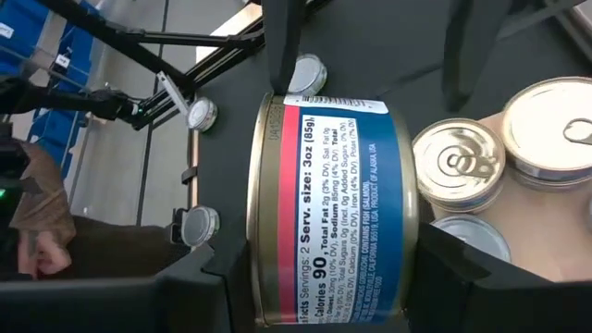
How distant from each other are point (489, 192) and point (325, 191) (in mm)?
264

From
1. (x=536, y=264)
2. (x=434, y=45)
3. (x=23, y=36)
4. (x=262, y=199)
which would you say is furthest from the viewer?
(x=23, y=36)

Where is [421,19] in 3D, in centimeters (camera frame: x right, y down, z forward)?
(21.6, -25.9, 52.2)

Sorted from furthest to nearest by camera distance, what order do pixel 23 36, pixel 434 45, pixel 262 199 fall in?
pixel 23 36
pixel 434 45
pixel 262 199

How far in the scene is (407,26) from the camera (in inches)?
21.00

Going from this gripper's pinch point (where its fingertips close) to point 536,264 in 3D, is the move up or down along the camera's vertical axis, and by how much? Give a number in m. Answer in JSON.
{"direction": "down", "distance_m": 0.078}

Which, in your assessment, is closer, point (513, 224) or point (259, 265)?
point (259, 265)

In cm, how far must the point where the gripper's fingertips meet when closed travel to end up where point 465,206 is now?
24.9

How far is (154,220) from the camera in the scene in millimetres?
2171

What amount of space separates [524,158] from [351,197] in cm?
26.3

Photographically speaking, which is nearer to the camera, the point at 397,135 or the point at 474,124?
the point at 397,135

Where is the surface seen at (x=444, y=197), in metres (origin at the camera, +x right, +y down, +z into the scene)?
(0.141, 0.029, 0.289)

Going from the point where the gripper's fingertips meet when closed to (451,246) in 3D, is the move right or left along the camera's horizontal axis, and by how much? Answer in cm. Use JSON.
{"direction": "right", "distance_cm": 2.7}

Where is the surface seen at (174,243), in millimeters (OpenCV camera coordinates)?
(-264, 163, 636)

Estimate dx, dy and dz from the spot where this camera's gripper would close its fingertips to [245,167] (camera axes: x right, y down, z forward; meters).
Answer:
(-0.123, -0.017, 0.533)

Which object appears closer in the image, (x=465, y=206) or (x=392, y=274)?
(x=392, y=274)

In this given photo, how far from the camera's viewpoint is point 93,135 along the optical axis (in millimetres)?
3443

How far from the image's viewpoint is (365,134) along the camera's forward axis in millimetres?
84

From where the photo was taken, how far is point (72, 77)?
322.1 centimetres

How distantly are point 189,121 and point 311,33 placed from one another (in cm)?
37.4

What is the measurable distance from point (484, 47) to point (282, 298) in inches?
3.80

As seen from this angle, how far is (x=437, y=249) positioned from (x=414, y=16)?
1.874 feet

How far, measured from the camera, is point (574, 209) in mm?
292

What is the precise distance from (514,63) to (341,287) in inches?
18.66

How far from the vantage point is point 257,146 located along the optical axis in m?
0.082

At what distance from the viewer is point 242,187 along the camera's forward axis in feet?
2.053

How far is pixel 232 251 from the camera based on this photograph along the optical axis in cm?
7.1
